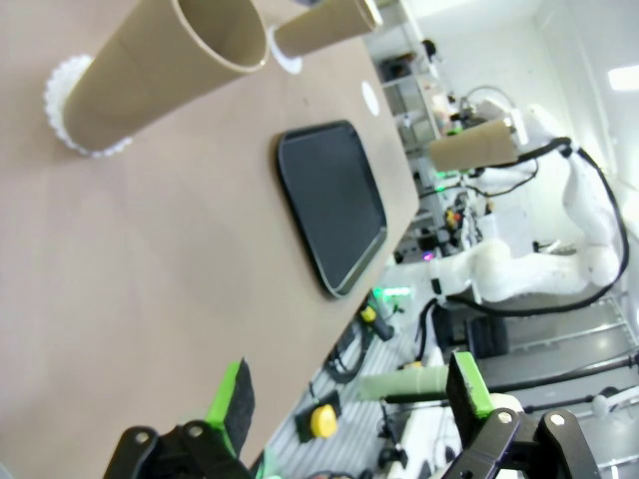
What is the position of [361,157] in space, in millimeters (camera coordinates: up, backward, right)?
(186, -754, 92)

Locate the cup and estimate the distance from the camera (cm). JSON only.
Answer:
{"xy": [161, 76], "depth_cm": 18.0}

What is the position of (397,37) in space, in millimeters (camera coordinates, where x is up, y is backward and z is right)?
(2451, -3764, 939)

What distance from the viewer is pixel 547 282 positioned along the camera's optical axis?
0.84 metres

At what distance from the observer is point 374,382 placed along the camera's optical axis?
2.776 ft

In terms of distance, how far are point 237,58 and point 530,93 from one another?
4.99 m

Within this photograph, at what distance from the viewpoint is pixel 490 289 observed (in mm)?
910

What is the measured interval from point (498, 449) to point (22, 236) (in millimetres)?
283

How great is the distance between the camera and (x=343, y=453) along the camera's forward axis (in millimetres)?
738

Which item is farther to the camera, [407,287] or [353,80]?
[407,287]

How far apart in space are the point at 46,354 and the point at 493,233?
2648mm

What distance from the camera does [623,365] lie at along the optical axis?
8.725ft

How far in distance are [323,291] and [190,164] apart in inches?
10.59

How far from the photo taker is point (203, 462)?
0.07 metres

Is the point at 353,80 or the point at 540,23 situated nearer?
the point at 353,80

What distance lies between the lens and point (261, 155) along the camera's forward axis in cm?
46.0

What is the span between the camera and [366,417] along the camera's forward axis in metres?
0.86

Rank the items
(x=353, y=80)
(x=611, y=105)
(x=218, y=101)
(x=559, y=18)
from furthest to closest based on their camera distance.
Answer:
1. (x=559, y=18)
2. (x=611, y=105)
3. (x=353, y=80)
4. (x=218, y=101)
